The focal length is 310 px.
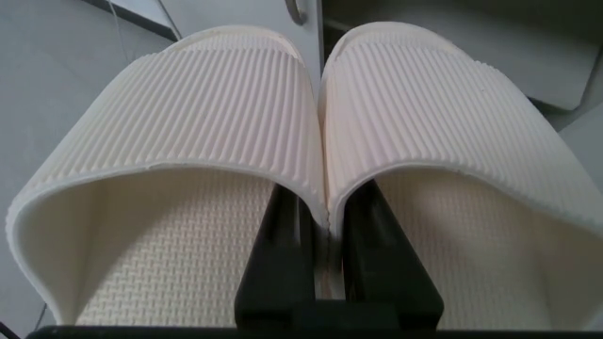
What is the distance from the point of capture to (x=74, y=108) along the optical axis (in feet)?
4.204

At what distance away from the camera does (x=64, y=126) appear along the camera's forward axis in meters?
1.260
